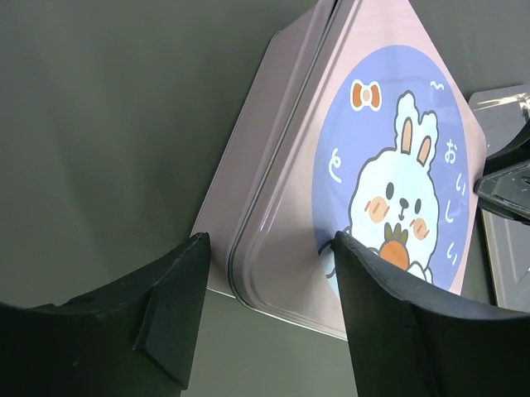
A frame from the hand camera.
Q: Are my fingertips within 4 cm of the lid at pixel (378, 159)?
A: No
